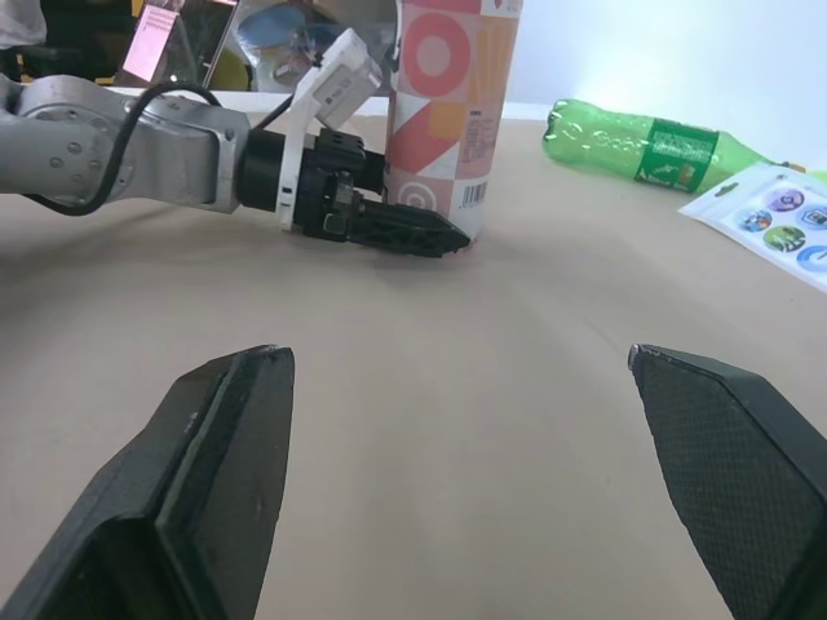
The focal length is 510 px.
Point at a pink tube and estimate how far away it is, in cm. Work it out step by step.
Position in the image: (449, 83)
Opposite edges: (391, 112), (499, 119)
Span in pixels = √((499 − 391)² + (119 − 112)²) = 108 px
True span ≈ 6.0 cm
Depth = focal length × true span ÷ span in pixels = 510 × 6.0 ÷ 108 = 28.3 cm
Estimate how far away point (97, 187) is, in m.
0.259
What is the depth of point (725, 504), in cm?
7.2
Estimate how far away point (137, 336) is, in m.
0.218
